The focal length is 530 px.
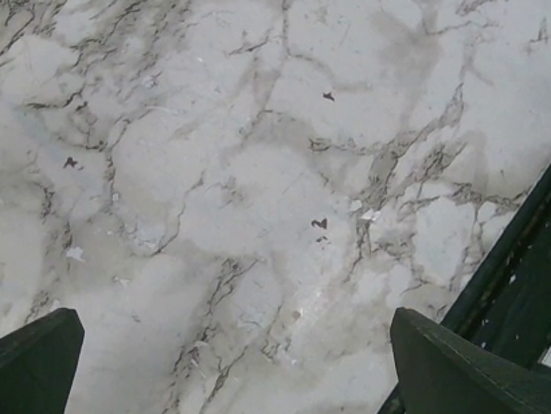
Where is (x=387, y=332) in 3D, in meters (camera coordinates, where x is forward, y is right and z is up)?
(0.297, 0.064, -0.072)

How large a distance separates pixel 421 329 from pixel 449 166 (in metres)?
0.23

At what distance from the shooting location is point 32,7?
0.28m

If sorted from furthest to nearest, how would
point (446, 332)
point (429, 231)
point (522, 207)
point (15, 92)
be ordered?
point (522, 207) > point (429, 231) > point (15, 92) > point (446, 332)

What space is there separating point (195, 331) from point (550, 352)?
0.23 meters

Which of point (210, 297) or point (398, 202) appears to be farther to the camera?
point (398, 202)

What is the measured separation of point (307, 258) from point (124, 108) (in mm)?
128

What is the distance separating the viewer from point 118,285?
260 millimetres

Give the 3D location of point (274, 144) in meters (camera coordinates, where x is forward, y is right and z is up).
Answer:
(0.306, -0.001, 0.035)

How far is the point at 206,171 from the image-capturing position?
289 mm

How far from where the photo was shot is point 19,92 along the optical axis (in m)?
0.27

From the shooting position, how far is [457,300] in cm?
31.8

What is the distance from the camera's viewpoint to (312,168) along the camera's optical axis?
309 mm

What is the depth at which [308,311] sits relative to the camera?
0.939 feet

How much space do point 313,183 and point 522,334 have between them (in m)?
0.16

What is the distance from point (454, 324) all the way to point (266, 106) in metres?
0.17

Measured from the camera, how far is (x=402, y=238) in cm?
31.5

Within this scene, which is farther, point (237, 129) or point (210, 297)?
point (237, 129)

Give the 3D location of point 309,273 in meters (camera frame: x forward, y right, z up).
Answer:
(0.292, 0.019, -0.037)

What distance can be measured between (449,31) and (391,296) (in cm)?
18.6

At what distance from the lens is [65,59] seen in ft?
0.92

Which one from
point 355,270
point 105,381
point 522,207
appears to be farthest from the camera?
point 522,207

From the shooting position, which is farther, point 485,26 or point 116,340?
point 485,26
